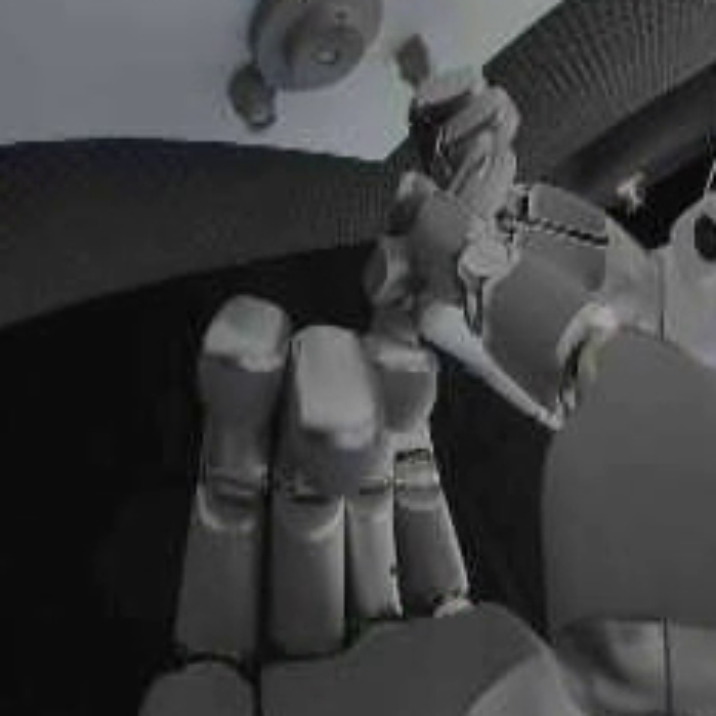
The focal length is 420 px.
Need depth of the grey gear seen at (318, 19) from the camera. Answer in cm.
15.6 centimeters.
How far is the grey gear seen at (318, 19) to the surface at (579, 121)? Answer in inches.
18.5 inches or so.
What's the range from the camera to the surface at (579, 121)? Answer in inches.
Maybe 18.7 inches.
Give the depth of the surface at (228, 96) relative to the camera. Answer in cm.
Looks like 19.1 centimeters.
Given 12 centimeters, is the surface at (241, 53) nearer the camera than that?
no
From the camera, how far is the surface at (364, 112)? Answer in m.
About 0.265 meters.
